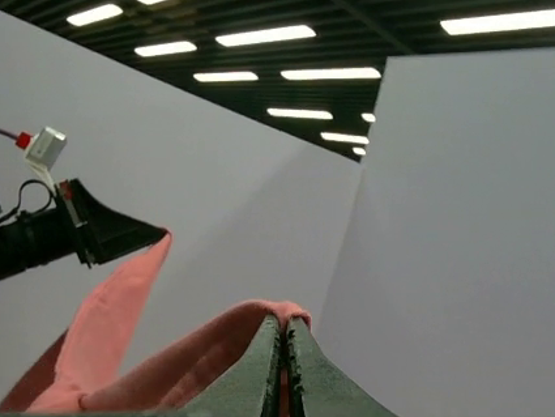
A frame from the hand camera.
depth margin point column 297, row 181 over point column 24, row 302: 31.8 centimeters
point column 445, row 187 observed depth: 111.2 centimeters
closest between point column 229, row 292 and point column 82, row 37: Point column 229, row 292
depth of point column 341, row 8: 346.0 centimeters
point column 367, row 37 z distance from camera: 362.9 centimeters
